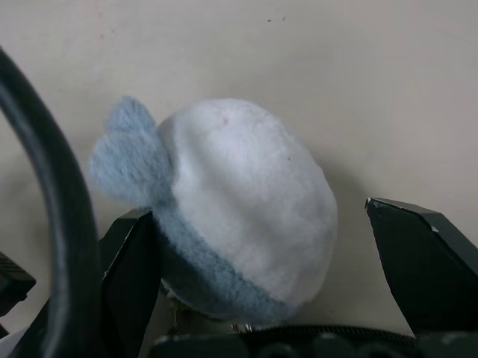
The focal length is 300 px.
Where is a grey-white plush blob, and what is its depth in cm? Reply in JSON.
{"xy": [239, 209], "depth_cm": 7.4}
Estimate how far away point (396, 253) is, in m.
0.08
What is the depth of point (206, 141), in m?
0.08
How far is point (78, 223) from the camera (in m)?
0.06
